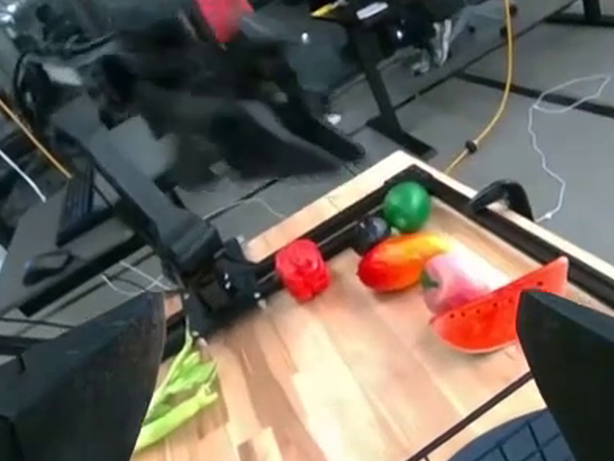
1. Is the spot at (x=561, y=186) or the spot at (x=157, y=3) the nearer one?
The spot at (x=157, y=3)
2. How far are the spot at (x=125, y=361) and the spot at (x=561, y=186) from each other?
2191 millimeters
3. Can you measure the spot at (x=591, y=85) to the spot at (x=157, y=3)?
2651 millimeters
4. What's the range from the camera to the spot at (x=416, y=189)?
725 millimeters
